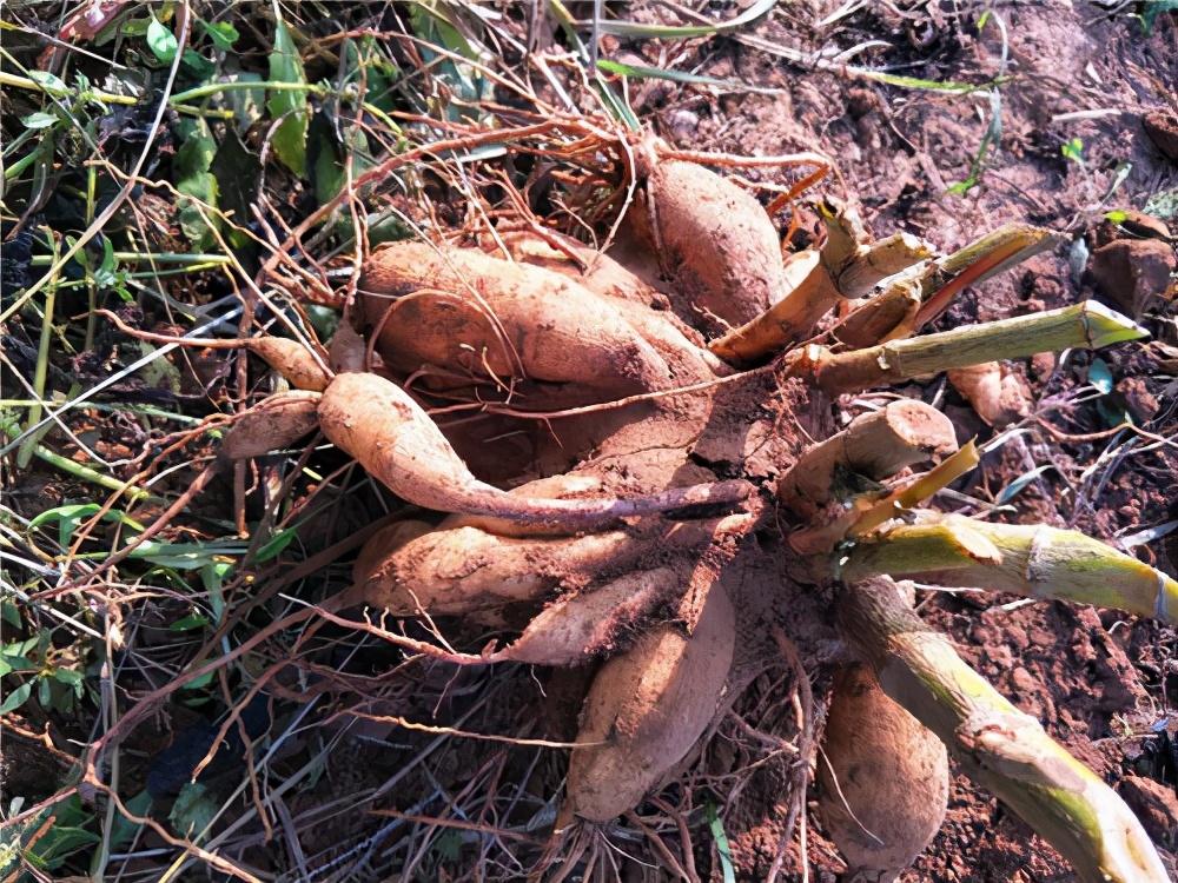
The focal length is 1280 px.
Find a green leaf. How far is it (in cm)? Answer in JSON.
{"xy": [289, 103], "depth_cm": 72.6}
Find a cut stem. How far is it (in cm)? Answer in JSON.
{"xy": [966, 346], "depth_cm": 54.5}
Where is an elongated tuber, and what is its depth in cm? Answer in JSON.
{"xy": [447, 476], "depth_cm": 57.5}
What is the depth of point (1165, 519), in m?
0.824
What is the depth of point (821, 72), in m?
0.894
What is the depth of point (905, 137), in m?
0.898
